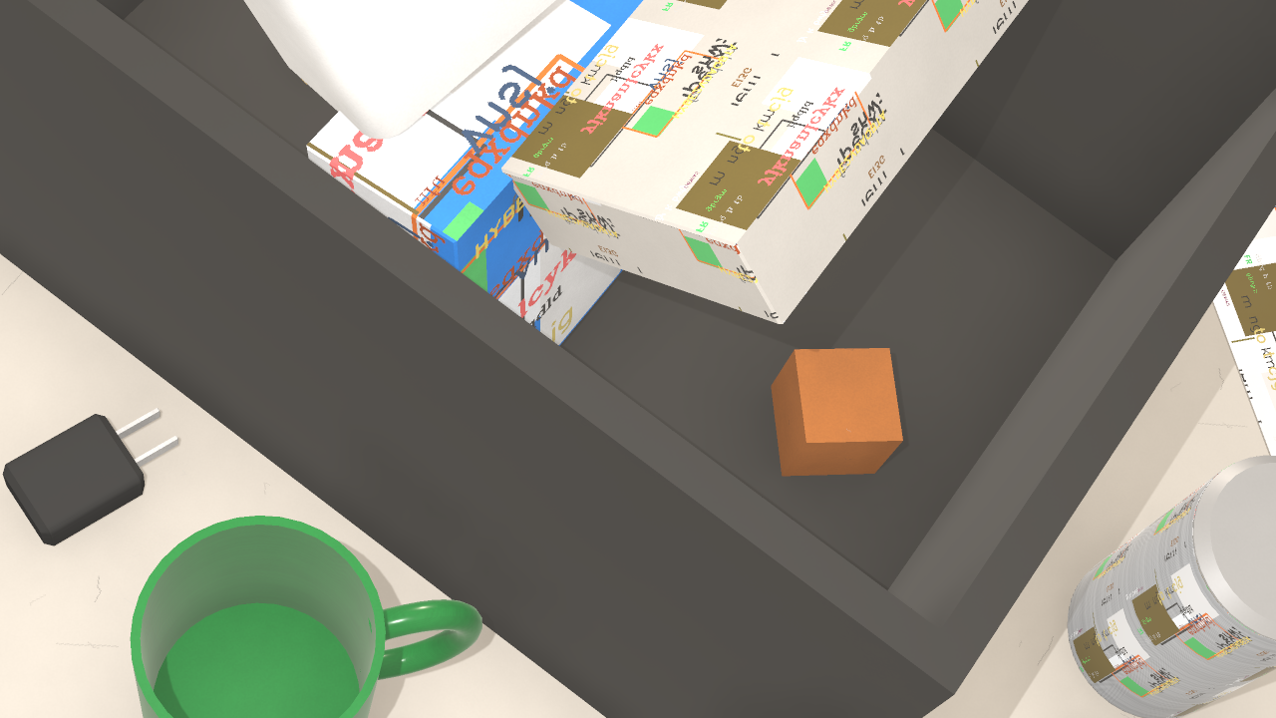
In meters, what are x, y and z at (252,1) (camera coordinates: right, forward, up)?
(-0.118, 0.623, 0.110)

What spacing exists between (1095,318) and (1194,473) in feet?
0.35

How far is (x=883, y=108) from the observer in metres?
0.60

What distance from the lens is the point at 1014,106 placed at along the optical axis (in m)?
0.81

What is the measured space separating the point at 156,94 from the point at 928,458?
362 mm

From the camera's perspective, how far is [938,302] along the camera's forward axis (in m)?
0.82

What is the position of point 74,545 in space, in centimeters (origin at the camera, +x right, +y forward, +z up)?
(-20.2, 72.7, -6.7)

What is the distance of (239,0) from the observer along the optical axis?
2.692ft

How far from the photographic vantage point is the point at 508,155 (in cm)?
63.9

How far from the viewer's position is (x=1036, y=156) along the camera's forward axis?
828 millimetres

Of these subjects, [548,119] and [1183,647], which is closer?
[548,119]

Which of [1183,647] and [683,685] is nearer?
[683,685]

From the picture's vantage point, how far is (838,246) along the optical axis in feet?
1.98

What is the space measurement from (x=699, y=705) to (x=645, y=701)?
36 millimetres

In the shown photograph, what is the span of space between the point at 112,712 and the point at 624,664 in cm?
18.2

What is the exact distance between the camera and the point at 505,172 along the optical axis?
0.63 meters

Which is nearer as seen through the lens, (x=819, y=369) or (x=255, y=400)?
(x=255, y=400)

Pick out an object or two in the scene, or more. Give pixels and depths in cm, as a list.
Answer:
- cube (835, 411): 75.7 cm
- charger (79, 476): 71.8 cm
